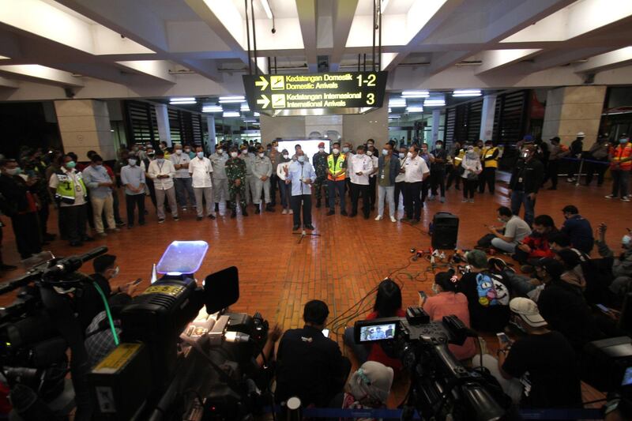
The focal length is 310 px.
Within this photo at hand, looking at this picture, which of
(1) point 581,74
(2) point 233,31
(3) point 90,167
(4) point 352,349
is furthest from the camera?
(1) point 581,74

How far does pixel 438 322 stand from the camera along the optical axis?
1878 millimetres

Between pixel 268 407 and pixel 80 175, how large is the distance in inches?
250

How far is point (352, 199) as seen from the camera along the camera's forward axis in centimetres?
786

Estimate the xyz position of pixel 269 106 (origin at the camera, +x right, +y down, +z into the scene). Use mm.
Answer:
(-729, -1645, 4941)

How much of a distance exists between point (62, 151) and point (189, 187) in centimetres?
758

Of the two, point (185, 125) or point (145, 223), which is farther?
point (185, 125)

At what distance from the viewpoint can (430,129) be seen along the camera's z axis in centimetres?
2691

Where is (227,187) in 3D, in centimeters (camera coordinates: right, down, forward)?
(-257, -66, 906)

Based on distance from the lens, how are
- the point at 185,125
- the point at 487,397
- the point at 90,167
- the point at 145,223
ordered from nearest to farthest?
the point at 487,397, the point at 90,167, the point at 145,223, the point at 185,125

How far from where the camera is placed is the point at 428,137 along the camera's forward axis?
2791cm

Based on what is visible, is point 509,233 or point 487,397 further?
point 509,233

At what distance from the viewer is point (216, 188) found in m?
8.70

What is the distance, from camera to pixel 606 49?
7.98 m

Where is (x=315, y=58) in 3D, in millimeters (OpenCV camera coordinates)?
(-9, -3581, 7395)

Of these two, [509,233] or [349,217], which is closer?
[509,233]

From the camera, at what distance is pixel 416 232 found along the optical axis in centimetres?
659

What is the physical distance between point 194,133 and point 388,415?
20450mm

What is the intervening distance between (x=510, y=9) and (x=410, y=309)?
6.05 meters

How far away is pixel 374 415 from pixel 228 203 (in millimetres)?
8175

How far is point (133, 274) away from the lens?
4961 mm

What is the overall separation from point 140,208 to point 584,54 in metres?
12.0

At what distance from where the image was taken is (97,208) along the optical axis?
6.61 m
